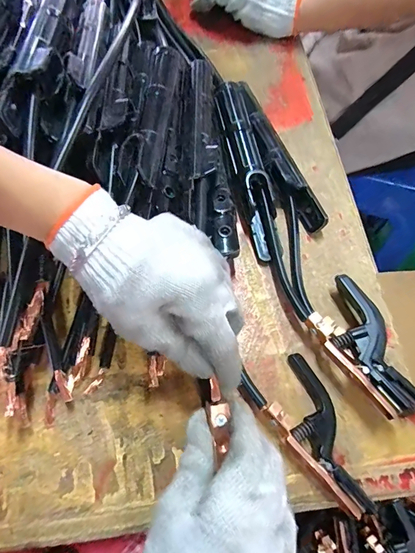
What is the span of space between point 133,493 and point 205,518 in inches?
3.91

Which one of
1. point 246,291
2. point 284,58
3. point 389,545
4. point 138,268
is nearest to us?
point 138,268

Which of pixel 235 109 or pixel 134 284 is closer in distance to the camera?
pixel 134 284

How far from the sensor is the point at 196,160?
320mm

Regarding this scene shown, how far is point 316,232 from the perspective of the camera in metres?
0.362

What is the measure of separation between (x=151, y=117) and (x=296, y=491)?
328mm

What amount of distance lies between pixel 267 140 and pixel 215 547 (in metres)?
0.340

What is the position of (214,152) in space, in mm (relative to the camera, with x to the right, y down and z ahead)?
(6, -112, 328)

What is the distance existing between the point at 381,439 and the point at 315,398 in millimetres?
61

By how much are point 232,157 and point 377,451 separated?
0.289 metres

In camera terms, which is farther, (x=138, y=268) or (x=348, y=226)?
(x=348, y=226)

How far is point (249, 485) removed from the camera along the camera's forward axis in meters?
0.212

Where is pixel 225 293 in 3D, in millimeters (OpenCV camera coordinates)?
(12, 11, 233)

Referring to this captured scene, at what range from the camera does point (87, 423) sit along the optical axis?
11.71 inches

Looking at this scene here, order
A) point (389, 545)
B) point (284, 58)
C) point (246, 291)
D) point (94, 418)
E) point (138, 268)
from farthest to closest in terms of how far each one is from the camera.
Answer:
point (284, 58)
point (389, 545)
point (246, 291)
point (94, 418)
point (138, 268)

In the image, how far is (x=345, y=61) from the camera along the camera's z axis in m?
0.500

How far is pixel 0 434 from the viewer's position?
0.963 ft

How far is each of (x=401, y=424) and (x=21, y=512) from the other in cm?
30.4

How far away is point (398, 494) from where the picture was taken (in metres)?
0.277

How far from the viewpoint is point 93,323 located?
324 millimetres

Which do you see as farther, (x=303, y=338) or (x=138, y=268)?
(x=303, y=338)

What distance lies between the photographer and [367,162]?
559mm

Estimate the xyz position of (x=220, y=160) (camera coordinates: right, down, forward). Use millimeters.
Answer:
(13, -111, 345)
